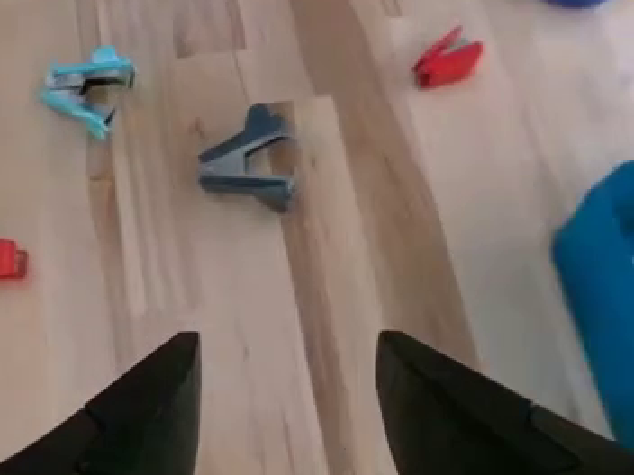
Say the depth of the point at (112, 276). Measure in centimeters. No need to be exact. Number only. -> 31
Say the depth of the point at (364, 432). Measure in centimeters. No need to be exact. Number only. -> 30
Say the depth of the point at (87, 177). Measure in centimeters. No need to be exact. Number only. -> 32
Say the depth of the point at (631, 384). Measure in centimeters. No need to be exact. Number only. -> 29
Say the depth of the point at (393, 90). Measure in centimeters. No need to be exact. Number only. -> 36
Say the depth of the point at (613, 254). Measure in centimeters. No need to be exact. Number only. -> 28
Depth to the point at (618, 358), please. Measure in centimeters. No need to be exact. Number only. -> 29
